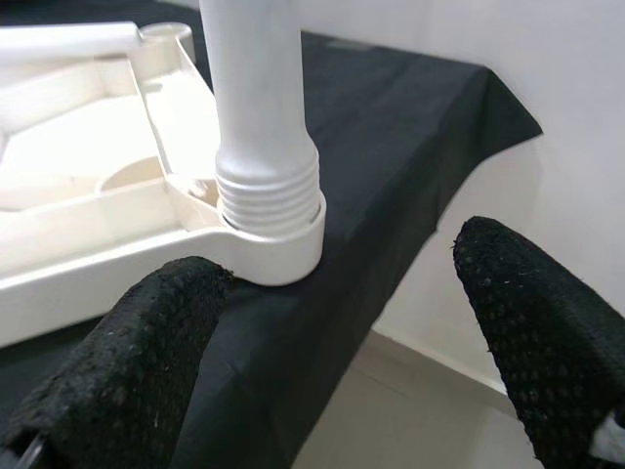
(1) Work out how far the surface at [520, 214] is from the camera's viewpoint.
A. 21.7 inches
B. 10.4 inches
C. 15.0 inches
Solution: A
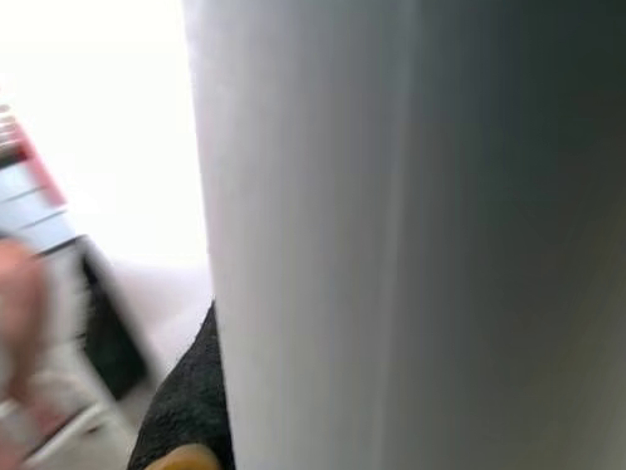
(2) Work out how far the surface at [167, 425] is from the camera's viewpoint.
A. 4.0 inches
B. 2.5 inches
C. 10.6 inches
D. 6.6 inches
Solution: B
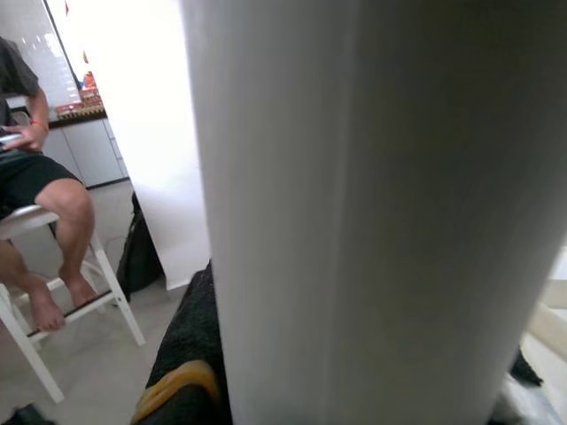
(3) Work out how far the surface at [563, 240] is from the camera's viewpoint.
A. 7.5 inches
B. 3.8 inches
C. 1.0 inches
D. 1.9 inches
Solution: D
